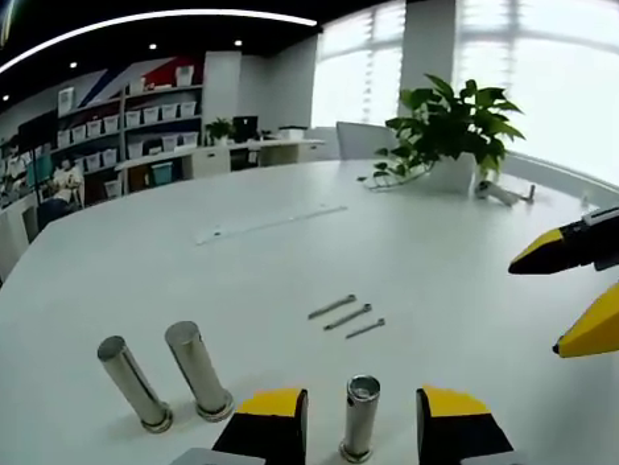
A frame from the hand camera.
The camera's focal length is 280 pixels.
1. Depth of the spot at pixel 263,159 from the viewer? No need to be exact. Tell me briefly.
Roughly 3929 millimeters from the viewpoint.
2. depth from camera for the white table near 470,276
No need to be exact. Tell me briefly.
Depth: 295 millimeters.
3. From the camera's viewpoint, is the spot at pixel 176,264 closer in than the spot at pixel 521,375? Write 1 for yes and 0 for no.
0
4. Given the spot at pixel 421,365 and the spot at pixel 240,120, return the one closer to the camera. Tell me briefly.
The spot at pixel 421,365.
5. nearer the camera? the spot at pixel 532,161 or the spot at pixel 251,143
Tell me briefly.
The spot at pixel 532,161 is closer.
